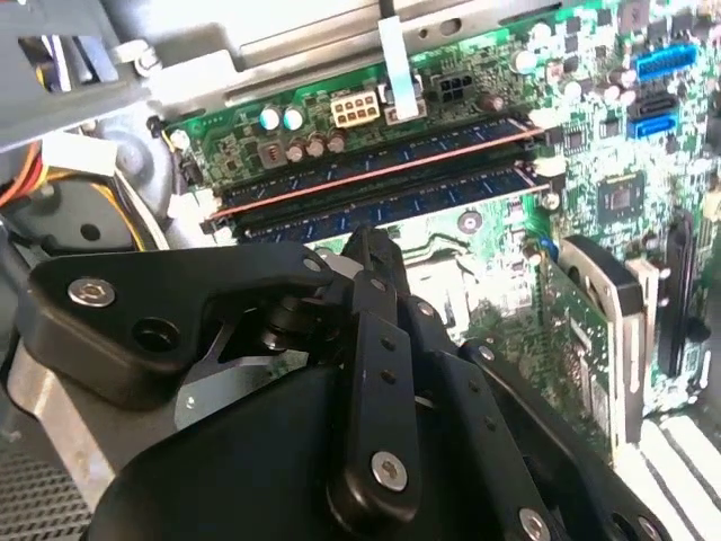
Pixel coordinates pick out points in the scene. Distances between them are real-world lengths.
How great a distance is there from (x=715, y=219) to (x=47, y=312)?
263 mm

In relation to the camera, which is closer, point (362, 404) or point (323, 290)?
point (362, 404)

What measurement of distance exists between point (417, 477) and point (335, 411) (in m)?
0.018

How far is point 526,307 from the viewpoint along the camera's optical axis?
242 millimetres

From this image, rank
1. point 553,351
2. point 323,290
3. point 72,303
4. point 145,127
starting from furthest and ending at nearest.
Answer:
point 553,351
point 145,127
point 323,290
point 72,303

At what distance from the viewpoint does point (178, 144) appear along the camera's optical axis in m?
0.197

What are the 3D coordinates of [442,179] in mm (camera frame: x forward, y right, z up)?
(195, 36, 39)

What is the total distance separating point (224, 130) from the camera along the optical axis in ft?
0.641

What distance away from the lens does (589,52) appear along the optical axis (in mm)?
181

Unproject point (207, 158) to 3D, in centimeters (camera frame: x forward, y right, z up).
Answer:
(20.1, -6.9, 5.0)

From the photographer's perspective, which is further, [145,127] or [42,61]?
[145,127]

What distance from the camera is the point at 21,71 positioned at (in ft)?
0.417

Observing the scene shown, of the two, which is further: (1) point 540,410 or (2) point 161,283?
(1) point 540,410

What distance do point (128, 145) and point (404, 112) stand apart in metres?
0.133

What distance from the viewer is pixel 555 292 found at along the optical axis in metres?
0.209

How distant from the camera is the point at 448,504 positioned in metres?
0.069

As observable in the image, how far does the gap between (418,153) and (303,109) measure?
2.10 inches

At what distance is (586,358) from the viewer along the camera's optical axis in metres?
0.192

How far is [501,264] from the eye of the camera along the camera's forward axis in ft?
0.751

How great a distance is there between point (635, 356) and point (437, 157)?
0.108 metres

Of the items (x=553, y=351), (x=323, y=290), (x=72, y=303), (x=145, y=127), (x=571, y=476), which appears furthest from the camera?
(x=553, y=351)

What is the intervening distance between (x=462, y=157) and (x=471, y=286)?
7.3cm

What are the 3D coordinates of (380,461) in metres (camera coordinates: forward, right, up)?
(0.063, 0.003, -0.027)
